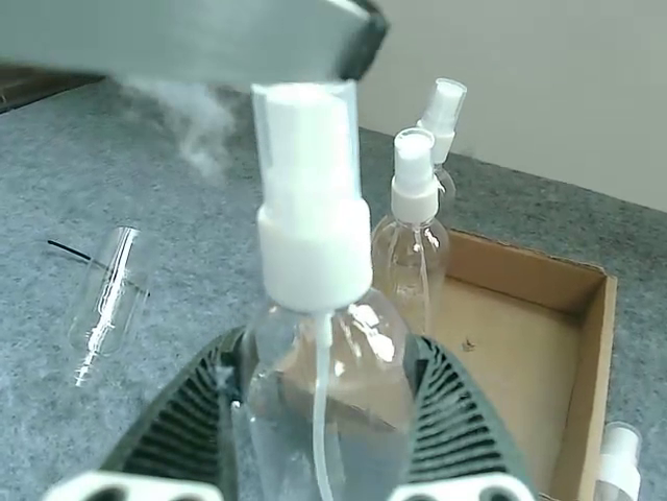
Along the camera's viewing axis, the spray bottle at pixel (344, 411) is 10.4 centimetres out.
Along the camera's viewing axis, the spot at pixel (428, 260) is 24.5 centimetres out.
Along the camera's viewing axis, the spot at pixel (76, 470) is 24.0 centimetres out.
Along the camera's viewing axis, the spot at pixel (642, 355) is 29.3 centimetres out.
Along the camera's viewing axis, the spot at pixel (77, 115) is 57.3 centimetres out.
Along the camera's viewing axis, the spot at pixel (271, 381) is 10.6 centimetres out.
